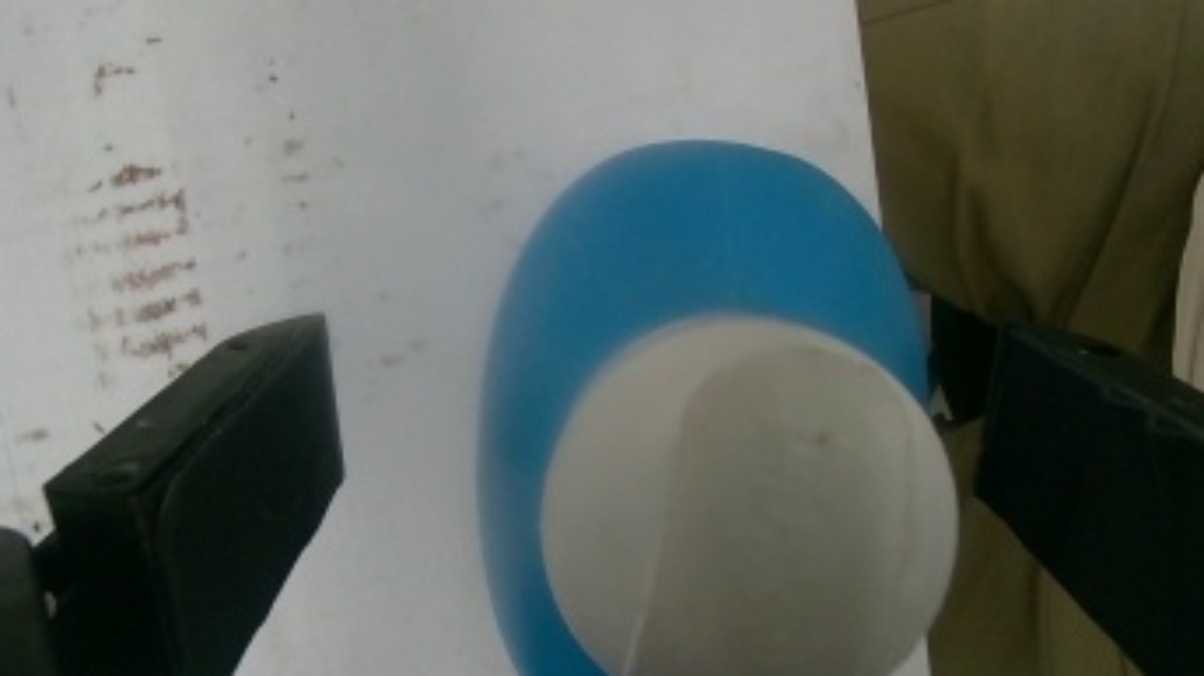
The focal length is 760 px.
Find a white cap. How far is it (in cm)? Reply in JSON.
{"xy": [747, 520], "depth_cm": 5.1}
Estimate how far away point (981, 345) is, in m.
0.457
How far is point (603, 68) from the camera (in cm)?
24.4
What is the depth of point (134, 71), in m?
0.247
